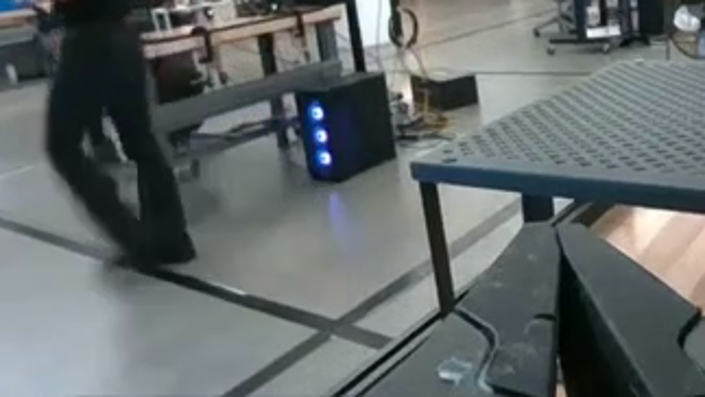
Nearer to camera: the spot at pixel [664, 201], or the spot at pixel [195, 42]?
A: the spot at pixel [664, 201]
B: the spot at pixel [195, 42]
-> A: the spot at pixel [664, 201]
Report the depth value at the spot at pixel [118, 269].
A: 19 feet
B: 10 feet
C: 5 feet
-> B: 10 feet
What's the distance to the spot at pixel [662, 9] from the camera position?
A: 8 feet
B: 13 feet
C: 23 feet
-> B: 13 feet
